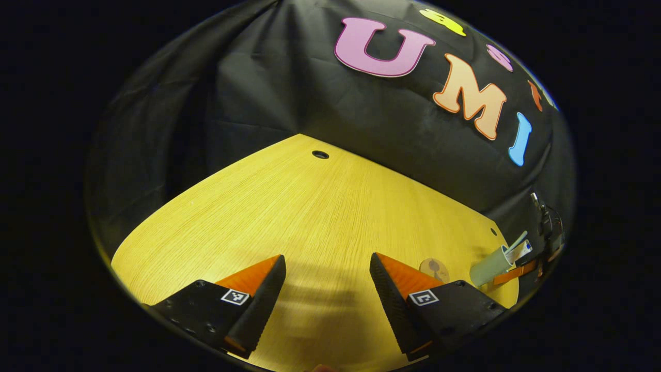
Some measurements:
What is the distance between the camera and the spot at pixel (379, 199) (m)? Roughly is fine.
Close to 0.38 m.
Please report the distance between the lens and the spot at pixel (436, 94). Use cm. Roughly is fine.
Estimated at 38 cm.
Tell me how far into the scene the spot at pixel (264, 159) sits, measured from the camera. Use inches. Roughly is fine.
I'd estimate 14 in.
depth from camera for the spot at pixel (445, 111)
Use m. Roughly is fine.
0.40 m, roughly.
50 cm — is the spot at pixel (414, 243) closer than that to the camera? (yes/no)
Yes
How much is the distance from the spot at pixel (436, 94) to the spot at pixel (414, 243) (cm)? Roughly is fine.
I'd say 53 cm.
